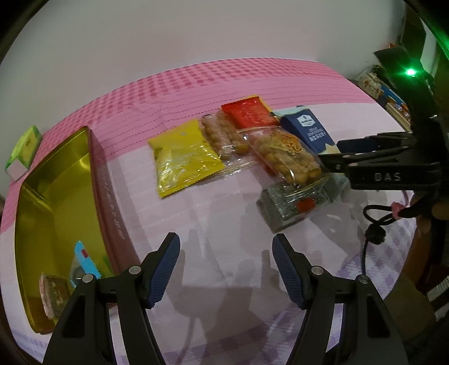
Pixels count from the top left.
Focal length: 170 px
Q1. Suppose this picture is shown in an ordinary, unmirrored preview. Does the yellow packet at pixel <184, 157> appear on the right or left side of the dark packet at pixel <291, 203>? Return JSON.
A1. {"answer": "left"}

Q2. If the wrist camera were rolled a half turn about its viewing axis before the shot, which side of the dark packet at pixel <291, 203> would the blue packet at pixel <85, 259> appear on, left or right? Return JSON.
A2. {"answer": "right"}

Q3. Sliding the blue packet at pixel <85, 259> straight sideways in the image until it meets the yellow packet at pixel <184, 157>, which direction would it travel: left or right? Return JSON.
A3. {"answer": "right"}

